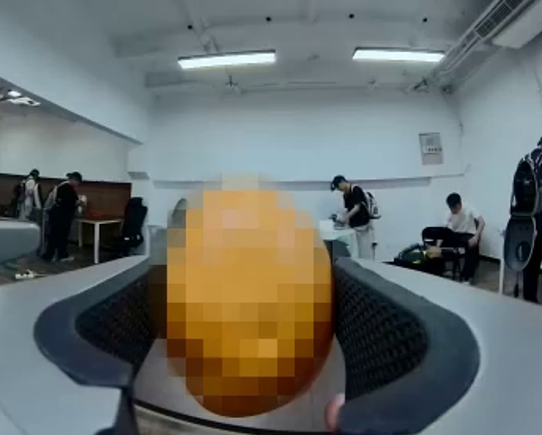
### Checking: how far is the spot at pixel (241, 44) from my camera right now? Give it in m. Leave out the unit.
3.07

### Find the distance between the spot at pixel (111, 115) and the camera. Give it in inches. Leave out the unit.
121

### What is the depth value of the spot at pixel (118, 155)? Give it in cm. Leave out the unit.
450

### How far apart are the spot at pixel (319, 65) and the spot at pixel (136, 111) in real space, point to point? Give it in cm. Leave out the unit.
349

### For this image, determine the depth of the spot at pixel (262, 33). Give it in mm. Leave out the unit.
2831

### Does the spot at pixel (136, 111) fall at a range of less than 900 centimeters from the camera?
Yes

